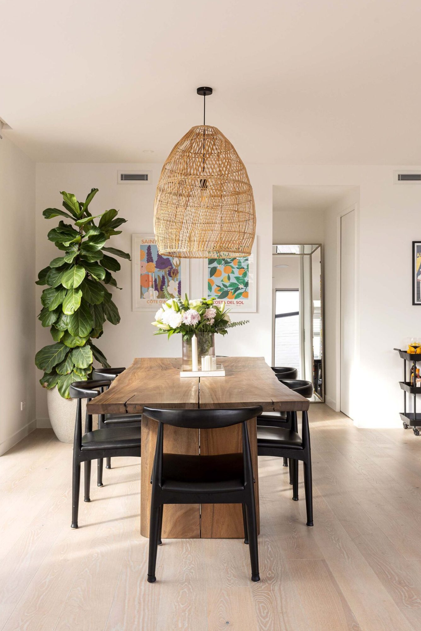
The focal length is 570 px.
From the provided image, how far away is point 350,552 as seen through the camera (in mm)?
2897

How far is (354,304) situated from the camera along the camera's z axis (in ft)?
19.9

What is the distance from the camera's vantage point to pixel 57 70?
11.4 ft

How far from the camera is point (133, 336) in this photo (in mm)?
5898

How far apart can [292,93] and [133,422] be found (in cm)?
248

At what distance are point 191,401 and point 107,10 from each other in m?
1.95

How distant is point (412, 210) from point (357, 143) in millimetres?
1198

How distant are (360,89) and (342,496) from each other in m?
2.70

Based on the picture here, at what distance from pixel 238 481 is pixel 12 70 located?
2782 mm

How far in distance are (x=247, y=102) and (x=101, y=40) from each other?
1.29 m

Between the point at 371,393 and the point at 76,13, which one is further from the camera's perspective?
the point at 371,393

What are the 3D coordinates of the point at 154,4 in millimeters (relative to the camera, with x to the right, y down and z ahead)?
(-270, -1491, 2717)

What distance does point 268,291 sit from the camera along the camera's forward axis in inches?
232

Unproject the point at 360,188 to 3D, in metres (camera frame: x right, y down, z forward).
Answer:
(1.55, -1.31, 5.91)

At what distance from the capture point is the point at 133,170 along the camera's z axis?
585 cm

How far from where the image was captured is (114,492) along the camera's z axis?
3.84m

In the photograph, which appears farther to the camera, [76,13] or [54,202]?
[54,202]

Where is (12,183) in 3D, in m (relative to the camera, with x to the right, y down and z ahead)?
(-1.75, -1.16, 5.00)

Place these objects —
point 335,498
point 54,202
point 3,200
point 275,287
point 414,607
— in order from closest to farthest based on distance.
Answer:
point 414,607 → point 335,498 → point 3,200 → point 54,202 → point 275,287

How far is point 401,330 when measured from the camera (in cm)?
594

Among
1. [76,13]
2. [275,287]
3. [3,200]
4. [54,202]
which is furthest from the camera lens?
[275,287]

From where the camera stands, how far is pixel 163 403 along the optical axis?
268 cm

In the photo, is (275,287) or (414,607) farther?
(275,287)
